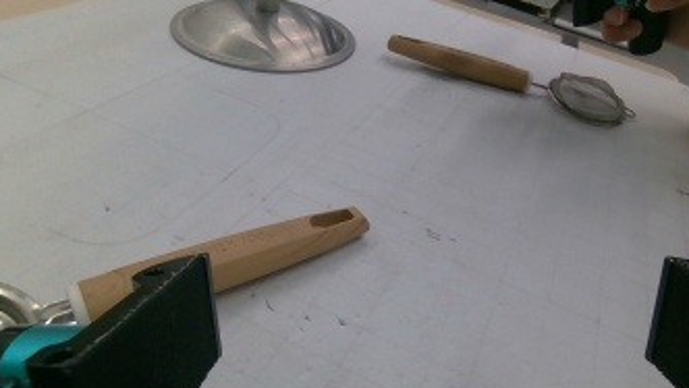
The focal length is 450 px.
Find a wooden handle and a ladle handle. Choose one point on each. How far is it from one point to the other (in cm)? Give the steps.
Wooden handle: at (507, 73), depth ≈ 37.0 cm
Ladle handle: at (250, 247), depth ≈ 18.5 cm
Gap across the image ≈ 21.1 cm
Depth gap = 37.0 - 18.5 = 18.5 cm
Distance = sqrt(gap across the image^2 + depth gap^2) = sqrt(21.1^2 + 18.5^2) = 28.1 cm
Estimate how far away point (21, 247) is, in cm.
18.5
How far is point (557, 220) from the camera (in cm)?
26.4
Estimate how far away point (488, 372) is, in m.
0.182
